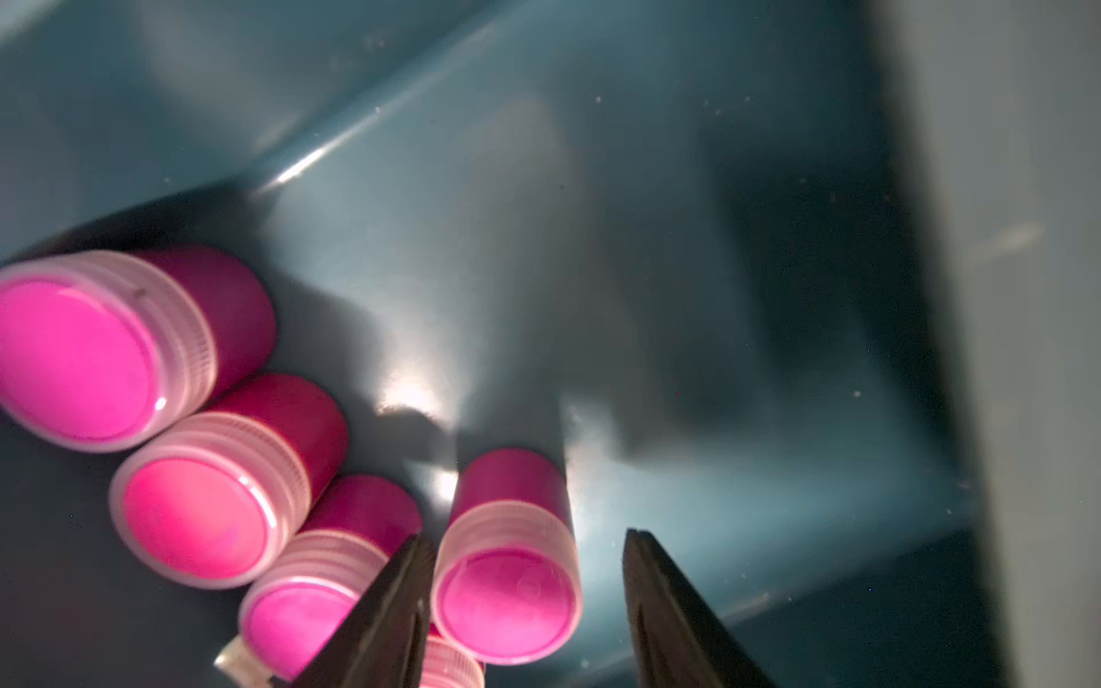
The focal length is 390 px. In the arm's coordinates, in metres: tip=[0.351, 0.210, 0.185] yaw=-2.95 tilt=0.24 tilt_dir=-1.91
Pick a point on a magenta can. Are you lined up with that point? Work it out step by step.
Magenta can: pixel (128, 333)
Spot straight below the gripper: (537, 559)
Error right in the picture ≈ -0.092 m
Error up in the picture ≈ 0.051 m
Picture right, in the arm's axes = (cos(yaw), sin(yaw)) = (cos(-2.95), sin(-2.95)) = (-0.982, -0.190)
Picture up, in the arm's axes = (-sin(yaw), cos(yaw)) = (0.190, -0.982)
Move = error right * picture right + error up * picture up = -0.092 * (-0.982, -0.190) + 0.051 * (0.190, -0.982) = (0.100, -0.033) m
Target = tip + move = (0.351, 0.210) + (0.100, -0.033) = (0.451, 0.177) m
Distance to move = sqrt(0.100^2 + (-0.033)^2) = 0.105 m
Lined up (within 0.02 m)? 0.105 >= 0.02, so no
